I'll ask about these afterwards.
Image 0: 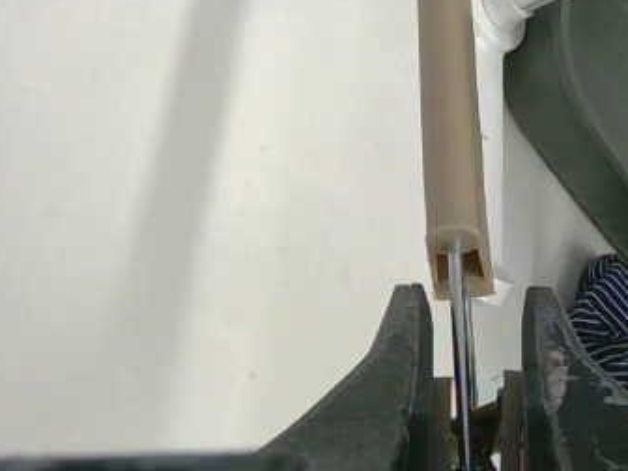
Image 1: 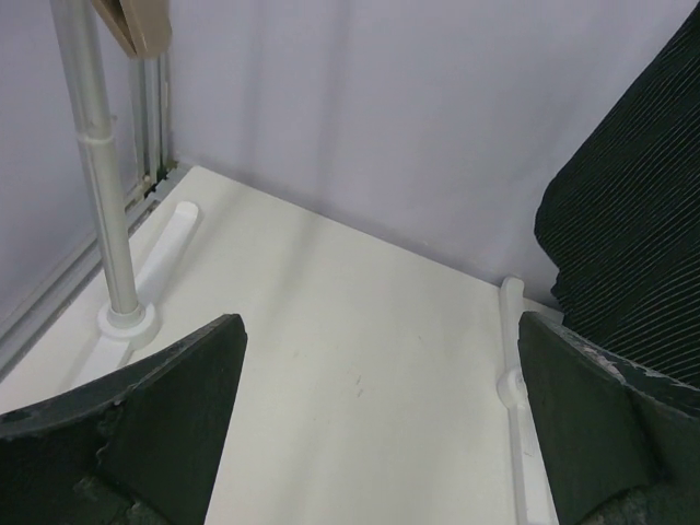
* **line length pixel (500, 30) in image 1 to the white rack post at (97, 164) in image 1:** 40.3 centimeters.
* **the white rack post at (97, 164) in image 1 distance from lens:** 35.5 centimeters.
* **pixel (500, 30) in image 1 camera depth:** 48.5 centimeters.
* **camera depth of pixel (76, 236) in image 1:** 62.9 centimeters.
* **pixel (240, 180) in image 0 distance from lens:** 36.6 centimeters.
